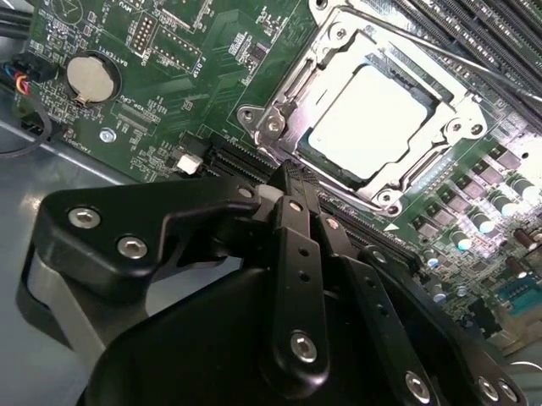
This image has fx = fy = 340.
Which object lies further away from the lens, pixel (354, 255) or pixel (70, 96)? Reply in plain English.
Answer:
Between pixel (354, 255) and pixel (70, 96), the greater distance from the camera belongs to pixel (70, 96).
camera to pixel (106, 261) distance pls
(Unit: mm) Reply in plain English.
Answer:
The depth of pixel (106, 261) is 64 millimetres.
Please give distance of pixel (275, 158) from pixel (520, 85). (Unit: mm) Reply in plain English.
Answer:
The straight-line distance between pixel (275, 158) and pixel (520, 85) is 114 millimetres.
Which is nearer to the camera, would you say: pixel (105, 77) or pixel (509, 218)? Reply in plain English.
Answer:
Between pixel (105, 77) and pixel (509, 218), the one that comes first in depth is pixel (105, 77).
